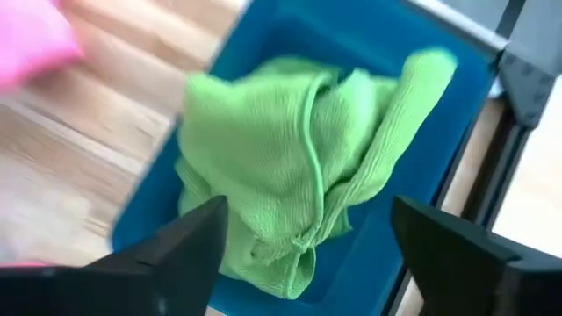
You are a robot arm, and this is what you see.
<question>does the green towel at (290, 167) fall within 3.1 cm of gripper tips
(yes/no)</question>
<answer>no</answer>
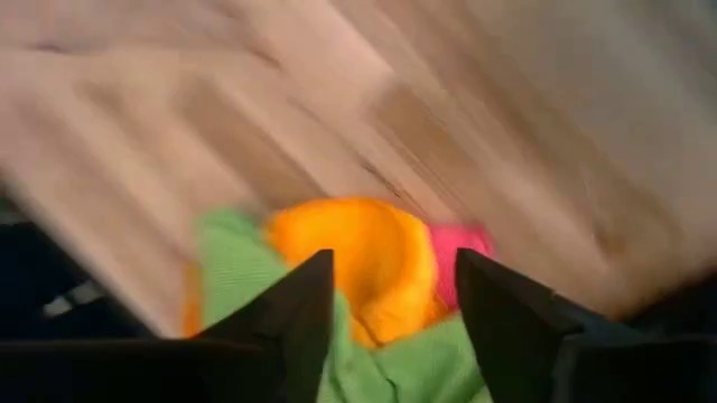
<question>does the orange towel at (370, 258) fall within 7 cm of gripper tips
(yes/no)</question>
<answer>no</answer>
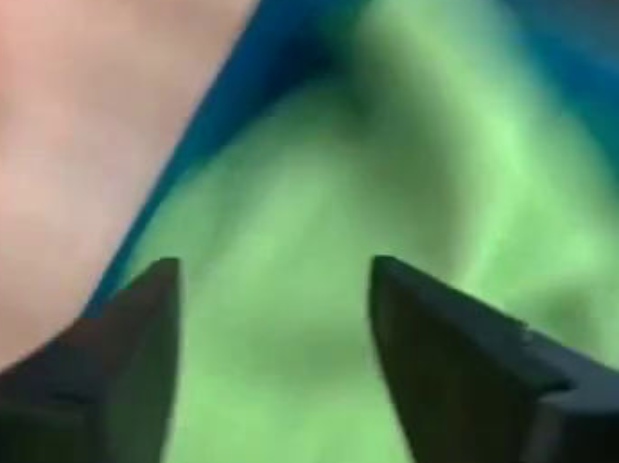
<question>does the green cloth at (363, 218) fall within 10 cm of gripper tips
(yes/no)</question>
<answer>no</answer>
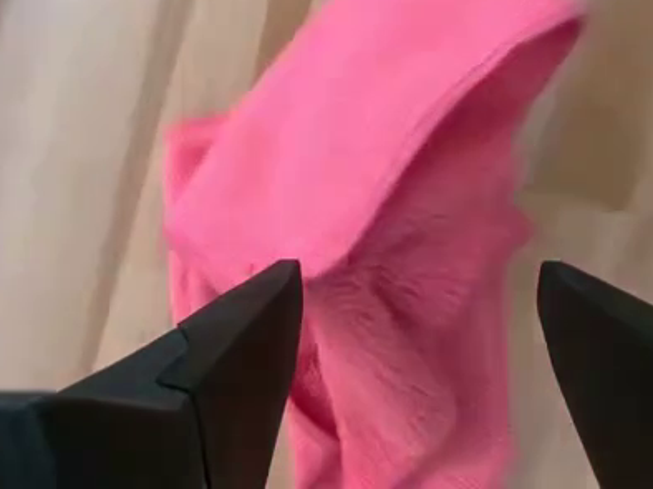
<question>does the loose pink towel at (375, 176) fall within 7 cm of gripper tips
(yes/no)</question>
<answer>yes</answer>
